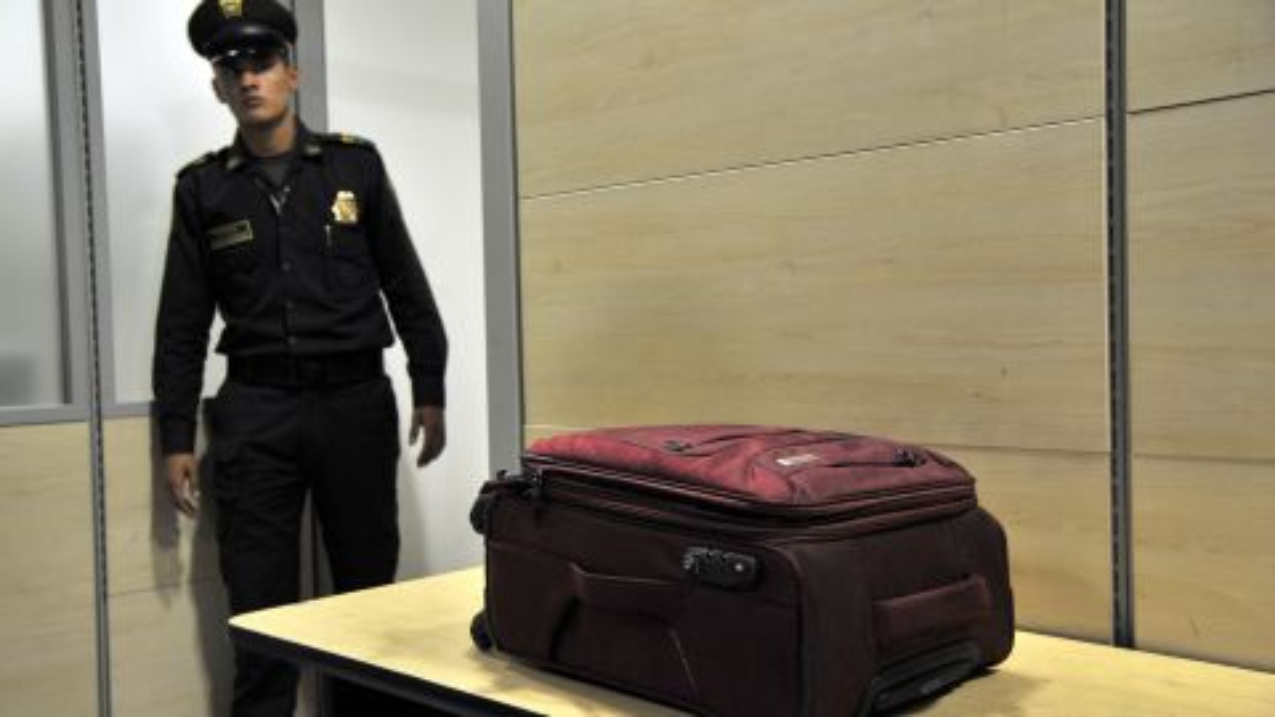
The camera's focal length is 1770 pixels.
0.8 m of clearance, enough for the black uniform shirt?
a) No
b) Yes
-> b
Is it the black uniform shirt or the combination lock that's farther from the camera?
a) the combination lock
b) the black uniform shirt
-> b
